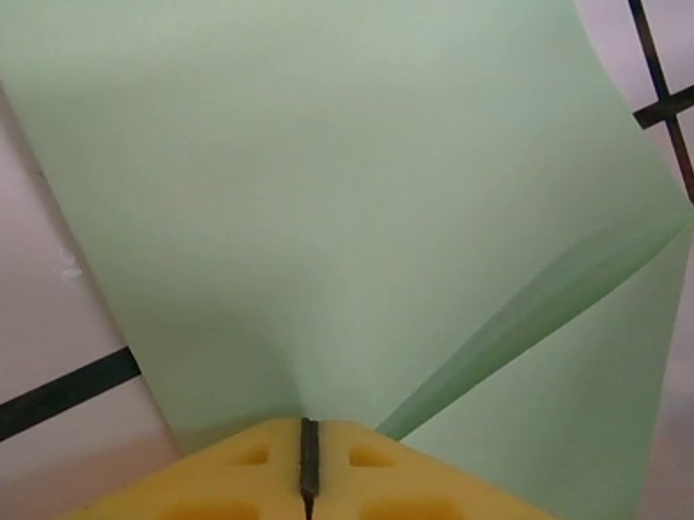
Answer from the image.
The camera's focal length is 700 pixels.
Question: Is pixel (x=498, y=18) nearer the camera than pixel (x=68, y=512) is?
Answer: nope

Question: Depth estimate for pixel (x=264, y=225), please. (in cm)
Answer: 10 centimeters

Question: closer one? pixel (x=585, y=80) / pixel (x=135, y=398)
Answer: pixel (x=135, y=398)

